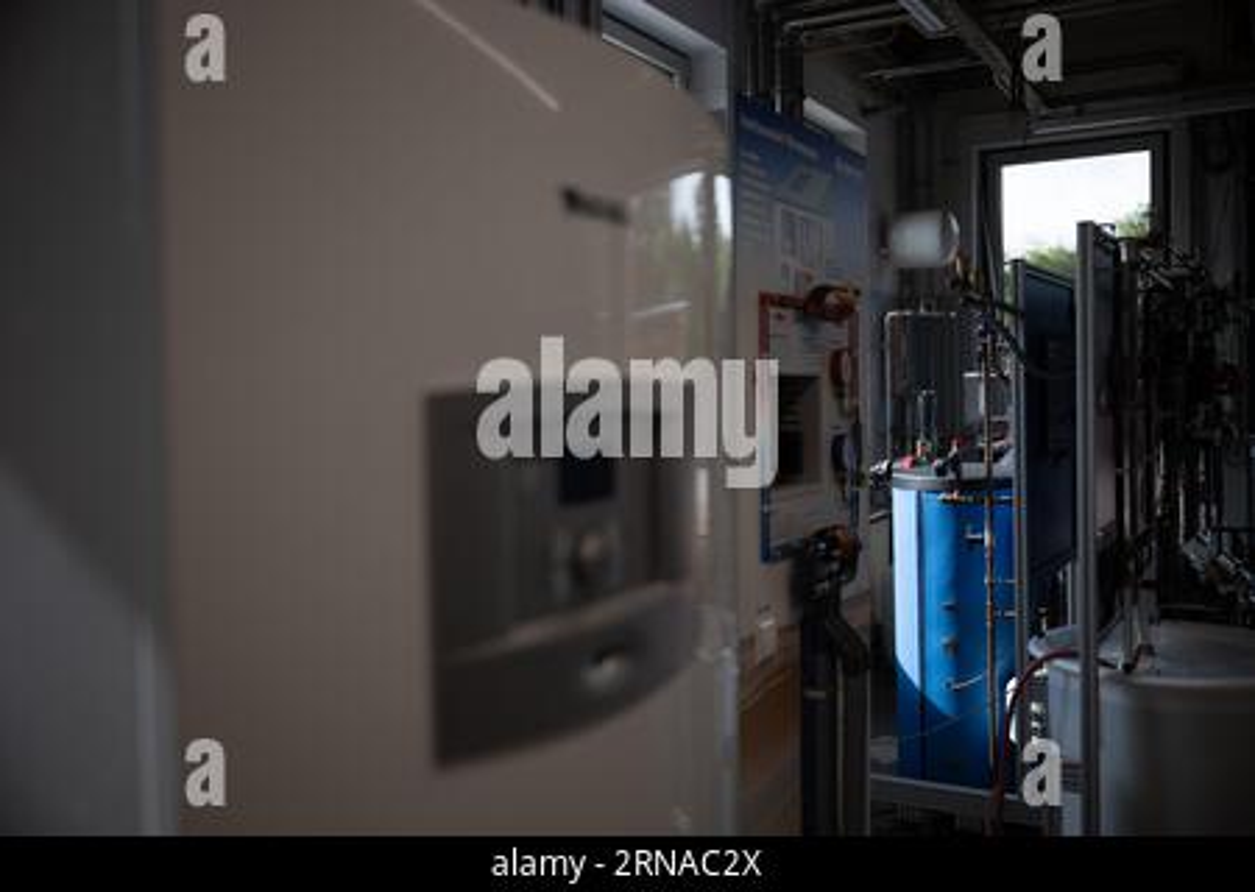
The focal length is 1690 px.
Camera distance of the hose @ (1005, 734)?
467 cm.
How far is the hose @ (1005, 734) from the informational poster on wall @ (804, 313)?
129 cm.
